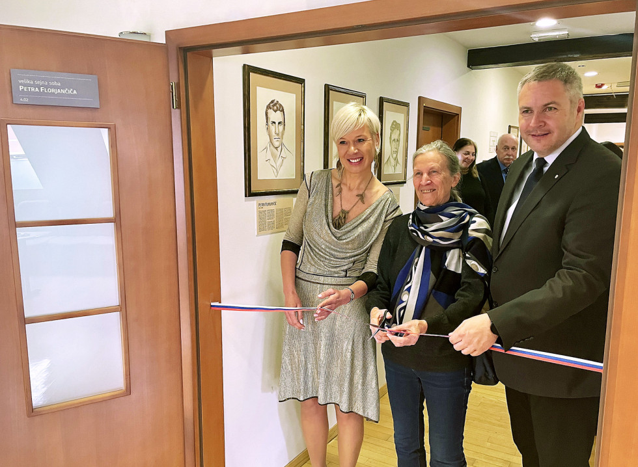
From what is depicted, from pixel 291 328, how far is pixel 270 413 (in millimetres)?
542

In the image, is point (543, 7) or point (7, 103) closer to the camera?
point (543, 7)

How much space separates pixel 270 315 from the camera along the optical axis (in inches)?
89.7

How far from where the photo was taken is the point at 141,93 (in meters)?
1.55

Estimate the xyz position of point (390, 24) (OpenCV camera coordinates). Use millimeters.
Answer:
(187, -549, 1212)

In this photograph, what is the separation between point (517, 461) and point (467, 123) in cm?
312

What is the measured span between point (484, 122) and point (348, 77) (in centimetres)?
281

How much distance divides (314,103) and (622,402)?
6.27ft

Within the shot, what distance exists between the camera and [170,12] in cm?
164

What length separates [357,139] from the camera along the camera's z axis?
1.90m

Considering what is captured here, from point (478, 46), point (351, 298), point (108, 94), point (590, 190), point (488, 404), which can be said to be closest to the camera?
point (590, 190)

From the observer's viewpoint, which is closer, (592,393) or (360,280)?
(592,393)

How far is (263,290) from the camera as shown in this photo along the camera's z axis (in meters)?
2.22

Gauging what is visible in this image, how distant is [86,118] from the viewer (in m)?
1.48

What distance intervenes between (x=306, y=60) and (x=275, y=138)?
47cm

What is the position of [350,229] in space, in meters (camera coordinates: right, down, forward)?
(0.13, -0.01, 1.91)

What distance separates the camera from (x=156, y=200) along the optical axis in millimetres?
1635

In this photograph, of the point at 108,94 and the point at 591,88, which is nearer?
the point at 108,94

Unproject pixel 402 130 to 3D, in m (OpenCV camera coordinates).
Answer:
(0.60, -0.74, 3.32)

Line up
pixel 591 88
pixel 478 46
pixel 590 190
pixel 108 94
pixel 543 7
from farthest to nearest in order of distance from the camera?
pixel 591 88 → pixel 478 46 → pixel 108 94 → pixel 590 190 → pixel 543 7

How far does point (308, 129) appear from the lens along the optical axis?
8.04ft

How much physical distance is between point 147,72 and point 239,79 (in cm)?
48

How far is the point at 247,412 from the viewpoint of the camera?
7.00ft
